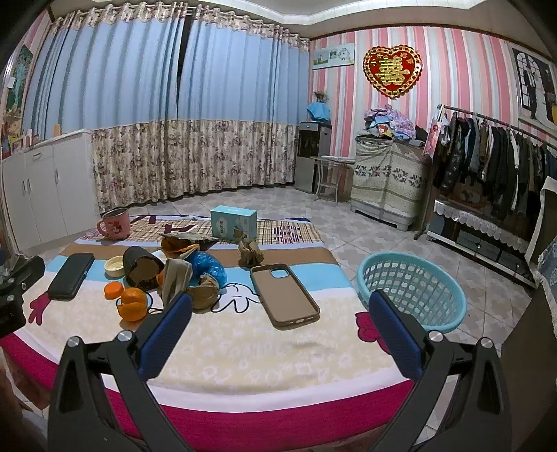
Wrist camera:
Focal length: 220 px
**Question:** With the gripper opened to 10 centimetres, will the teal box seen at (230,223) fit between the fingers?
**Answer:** yes

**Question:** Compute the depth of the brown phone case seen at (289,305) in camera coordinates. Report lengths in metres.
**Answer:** Looks like 0.321 metres.

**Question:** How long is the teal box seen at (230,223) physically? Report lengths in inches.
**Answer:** Around 4.6 inches long.

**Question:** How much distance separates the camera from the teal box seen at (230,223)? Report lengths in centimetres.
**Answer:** 50.9 centimetres.

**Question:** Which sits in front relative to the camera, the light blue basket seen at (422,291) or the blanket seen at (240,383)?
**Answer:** Going with the blanket.

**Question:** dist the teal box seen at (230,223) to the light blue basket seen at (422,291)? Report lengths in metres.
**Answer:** About 0.505 metres, straight-line.

